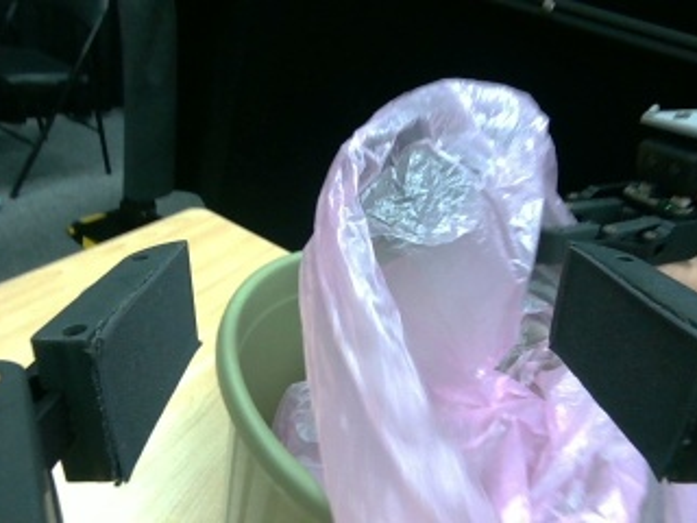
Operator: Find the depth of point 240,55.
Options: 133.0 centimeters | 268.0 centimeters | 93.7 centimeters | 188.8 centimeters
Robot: 133.0 centimeters
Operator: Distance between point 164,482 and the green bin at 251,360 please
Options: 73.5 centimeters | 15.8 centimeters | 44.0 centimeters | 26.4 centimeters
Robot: 15.8 centimeters
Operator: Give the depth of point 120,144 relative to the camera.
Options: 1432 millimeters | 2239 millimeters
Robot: 2239 millimeters
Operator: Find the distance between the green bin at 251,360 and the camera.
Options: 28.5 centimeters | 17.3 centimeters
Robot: 28.5 centimeters
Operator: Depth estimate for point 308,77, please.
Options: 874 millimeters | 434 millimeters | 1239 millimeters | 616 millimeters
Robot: 1239 millimeters
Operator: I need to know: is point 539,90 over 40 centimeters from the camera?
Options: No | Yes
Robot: Yes
